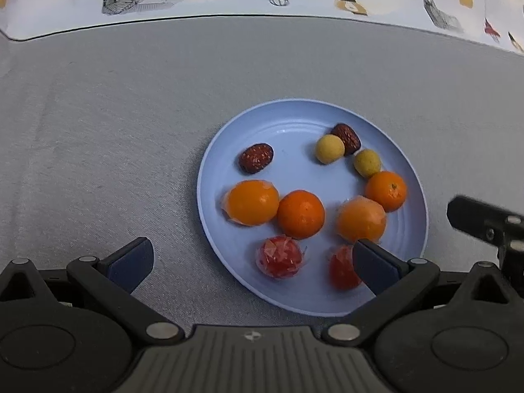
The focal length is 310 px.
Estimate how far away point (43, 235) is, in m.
0.206
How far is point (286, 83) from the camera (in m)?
0.346
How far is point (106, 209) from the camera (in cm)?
23.1
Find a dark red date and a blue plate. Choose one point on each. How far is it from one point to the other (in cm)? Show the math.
Dark red date: at (346, 138), depth ≈ 28.5 cm
Blue plate: at (222, 155), depth ≈ 26.3 cm
Gap in the image plane ≈ 11.6 cm
Depth gap = 28.5 − 26.3 = 2.2 cm
Straight-line distance = √(gap in the image plane² + depth gap²) = √(11.6² + 2.2²) = 11.8 cm
